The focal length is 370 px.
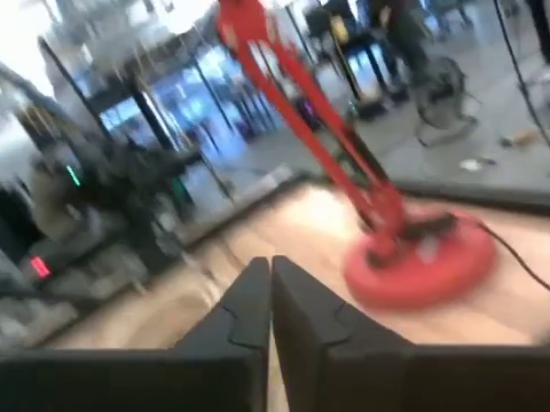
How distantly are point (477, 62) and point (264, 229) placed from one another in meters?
4.558

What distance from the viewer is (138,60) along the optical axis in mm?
4710

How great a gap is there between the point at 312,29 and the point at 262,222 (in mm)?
4072

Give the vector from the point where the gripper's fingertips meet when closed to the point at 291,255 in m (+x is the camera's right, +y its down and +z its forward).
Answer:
(0.024, 0.054, 0.447)

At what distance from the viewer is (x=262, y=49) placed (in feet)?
1.025

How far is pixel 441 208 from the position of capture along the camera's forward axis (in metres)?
0.485

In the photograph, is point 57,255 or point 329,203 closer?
point 329,203

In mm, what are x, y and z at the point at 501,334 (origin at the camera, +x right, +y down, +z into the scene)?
(167, 96, 293)

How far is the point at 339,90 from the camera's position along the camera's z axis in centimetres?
470.0

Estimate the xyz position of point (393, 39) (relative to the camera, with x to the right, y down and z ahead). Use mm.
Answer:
(1142, -1625, 3759)

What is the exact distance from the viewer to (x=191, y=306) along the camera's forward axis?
1.826ft

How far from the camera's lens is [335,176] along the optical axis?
0.358m

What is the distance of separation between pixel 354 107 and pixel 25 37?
4110 mm

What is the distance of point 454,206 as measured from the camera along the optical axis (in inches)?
18.69

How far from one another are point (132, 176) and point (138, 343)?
0.286 metres

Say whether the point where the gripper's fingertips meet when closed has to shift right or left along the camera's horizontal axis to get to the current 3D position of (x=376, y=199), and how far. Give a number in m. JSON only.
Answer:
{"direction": "right", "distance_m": 0.100}

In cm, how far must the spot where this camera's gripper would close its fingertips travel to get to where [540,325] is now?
26.9

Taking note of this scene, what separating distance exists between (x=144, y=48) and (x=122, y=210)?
4.742m

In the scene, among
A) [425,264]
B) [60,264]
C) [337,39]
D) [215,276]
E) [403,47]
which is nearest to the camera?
[425,264]

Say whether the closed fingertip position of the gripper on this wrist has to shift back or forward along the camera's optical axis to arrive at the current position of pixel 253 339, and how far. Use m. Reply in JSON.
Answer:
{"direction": "back", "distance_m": 0.049}

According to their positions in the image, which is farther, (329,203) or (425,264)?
(329,203)

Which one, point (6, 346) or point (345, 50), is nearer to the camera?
point (6, 346)

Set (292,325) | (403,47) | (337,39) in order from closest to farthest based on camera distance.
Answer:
1. (292,325)
2. (403,47)
3. (337,39)

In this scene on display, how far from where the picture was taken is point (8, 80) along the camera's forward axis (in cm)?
431.3

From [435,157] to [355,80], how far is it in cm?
200.2

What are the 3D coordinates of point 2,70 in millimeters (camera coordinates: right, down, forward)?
(-3372, -1690, 4252)

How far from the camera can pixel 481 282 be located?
343mm
